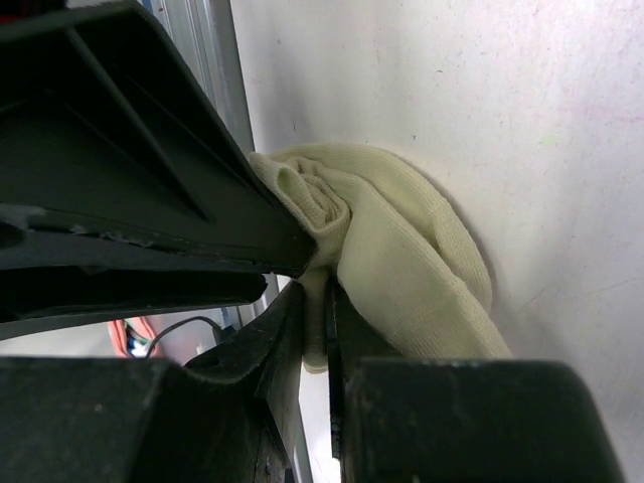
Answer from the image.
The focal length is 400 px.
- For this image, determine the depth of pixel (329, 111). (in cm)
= 12.9
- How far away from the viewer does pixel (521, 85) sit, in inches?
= 3.2
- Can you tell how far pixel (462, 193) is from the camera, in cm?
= 10.1
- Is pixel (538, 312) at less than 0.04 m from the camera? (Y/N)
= N
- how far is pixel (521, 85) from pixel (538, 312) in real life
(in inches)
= 2.1
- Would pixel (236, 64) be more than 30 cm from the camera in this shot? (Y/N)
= N
